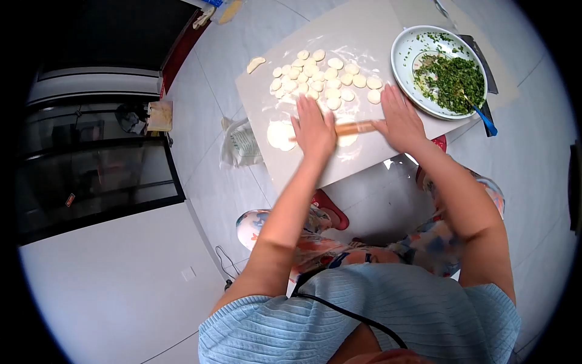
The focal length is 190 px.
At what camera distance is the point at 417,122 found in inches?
12.57

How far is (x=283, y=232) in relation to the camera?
35.7 cm

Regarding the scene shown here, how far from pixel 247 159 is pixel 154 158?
63.23 inches

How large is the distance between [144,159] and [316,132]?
235.4 centimetres

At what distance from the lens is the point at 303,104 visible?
43.1 cm

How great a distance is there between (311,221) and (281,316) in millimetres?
466

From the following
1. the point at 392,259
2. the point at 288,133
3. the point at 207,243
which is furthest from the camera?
the point at 207,243

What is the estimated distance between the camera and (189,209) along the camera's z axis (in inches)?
55.89

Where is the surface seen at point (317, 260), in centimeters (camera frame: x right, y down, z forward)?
(5.3, 20.6, 50.1)

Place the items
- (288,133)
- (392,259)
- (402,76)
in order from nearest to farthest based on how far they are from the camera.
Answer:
(402,76), (392,259), (288,133)

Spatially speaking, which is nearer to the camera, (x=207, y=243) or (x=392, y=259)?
(x=392, y=259)

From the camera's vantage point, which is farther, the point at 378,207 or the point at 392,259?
the point at 378,207

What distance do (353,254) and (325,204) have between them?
0.385 m

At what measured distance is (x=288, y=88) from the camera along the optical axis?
19.07 inches

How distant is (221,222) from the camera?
4.082ft

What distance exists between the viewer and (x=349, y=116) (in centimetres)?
42.6

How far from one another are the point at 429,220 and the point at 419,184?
32.5 cm

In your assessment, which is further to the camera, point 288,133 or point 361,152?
point 288,133

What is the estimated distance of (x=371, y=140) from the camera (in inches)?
15.93

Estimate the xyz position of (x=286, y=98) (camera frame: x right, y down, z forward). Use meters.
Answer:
(-0.033, -0.255, 0.494)

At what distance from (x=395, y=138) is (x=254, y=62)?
501 millimetres

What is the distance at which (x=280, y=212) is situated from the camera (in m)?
0.374

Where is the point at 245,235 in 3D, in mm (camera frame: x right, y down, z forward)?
(-147, 133, 498)
